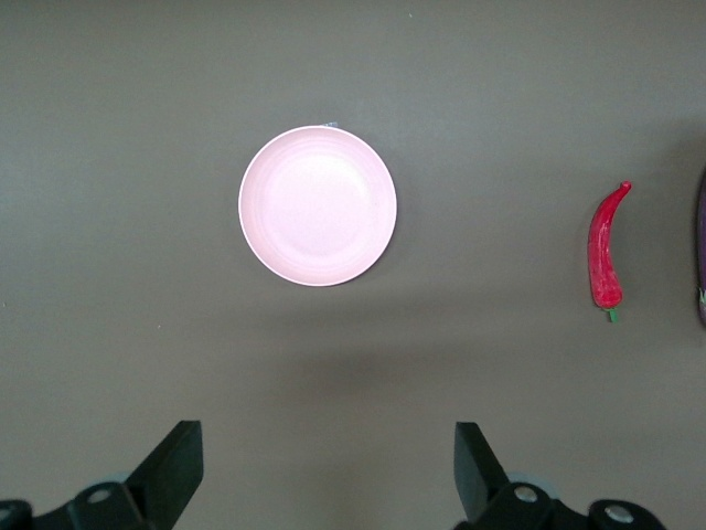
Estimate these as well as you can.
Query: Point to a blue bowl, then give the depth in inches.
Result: not in frame
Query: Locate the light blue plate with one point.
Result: not in this picture
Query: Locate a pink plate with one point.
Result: [317, 205]
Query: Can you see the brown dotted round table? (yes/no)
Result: no
